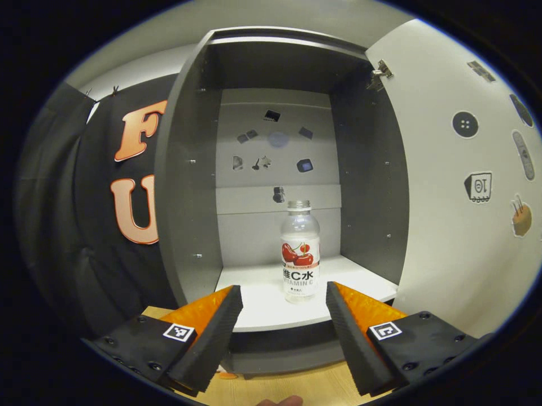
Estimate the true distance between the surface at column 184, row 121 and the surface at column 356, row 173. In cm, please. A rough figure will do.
Around 41 centimetres, point to point.
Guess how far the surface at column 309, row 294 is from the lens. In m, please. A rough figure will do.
Maybe 0.27 metres.
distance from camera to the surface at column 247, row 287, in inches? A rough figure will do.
Somewhere near 14 inches.
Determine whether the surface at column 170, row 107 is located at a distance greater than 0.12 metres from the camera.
Yes.
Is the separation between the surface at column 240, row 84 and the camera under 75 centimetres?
Yes.
